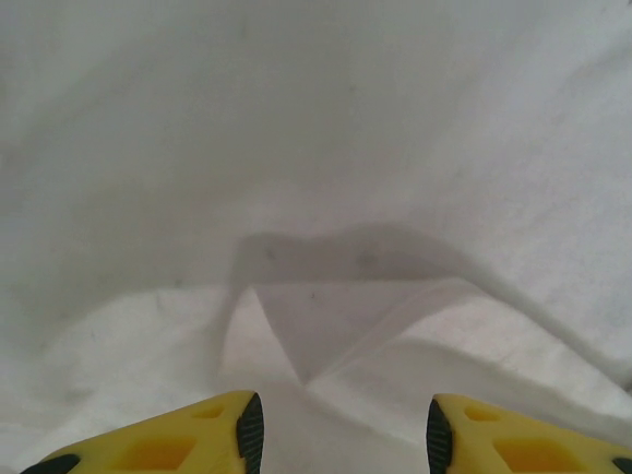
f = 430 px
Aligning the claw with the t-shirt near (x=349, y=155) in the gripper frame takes 0.001 meters right and 0.047 meters up.
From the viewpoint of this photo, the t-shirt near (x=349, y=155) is 0.108 meters away.
